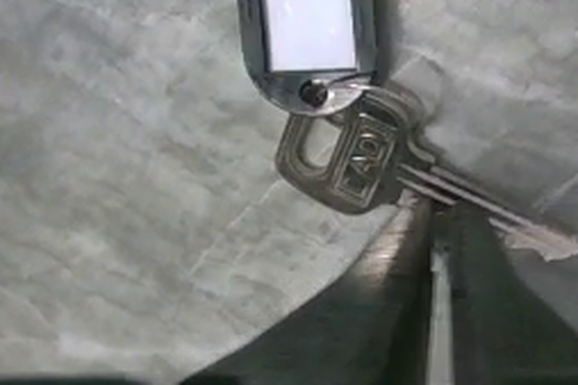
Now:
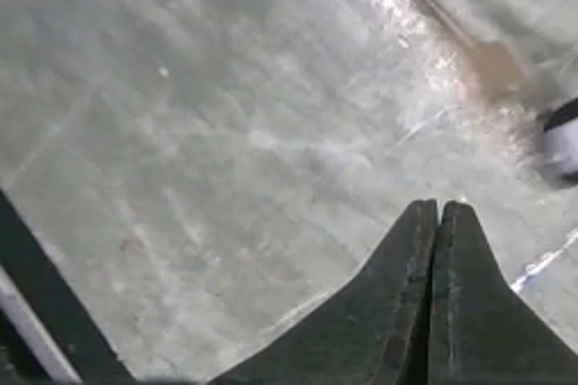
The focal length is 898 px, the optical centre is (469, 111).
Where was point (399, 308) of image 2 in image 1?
on the gripper
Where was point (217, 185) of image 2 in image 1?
out of view
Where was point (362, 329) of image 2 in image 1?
on the gripper
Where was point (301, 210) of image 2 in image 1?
out of view
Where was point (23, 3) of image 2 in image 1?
out of view
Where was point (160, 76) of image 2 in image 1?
out of view
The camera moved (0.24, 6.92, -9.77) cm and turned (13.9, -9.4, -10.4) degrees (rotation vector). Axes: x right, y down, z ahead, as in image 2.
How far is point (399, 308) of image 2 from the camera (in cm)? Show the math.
Match in image 1: it moves with the camera, so can't triangulate
Estimated depth ≈ 9.8 cm
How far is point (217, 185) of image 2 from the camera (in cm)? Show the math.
Match in image 1: out of view, so can't triangulate
Estimated depth ≈ 27.9 cm
